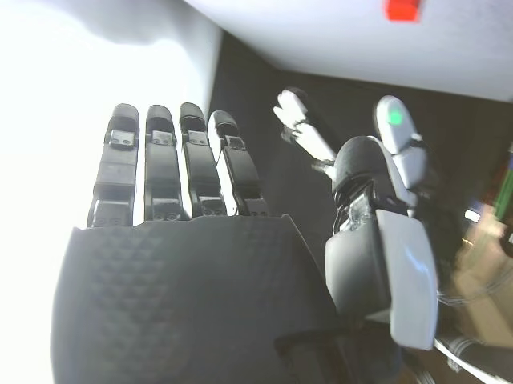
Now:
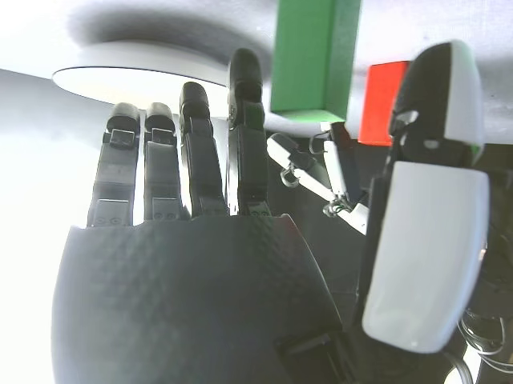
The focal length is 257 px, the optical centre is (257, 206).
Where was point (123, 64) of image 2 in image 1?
out of view
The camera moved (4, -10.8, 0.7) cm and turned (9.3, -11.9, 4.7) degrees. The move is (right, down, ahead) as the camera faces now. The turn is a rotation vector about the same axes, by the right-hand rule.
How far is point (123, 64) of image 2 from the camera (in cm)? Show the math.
In image 1: out of view, so can't triangulate
Estimated depth: about 14.4 cm
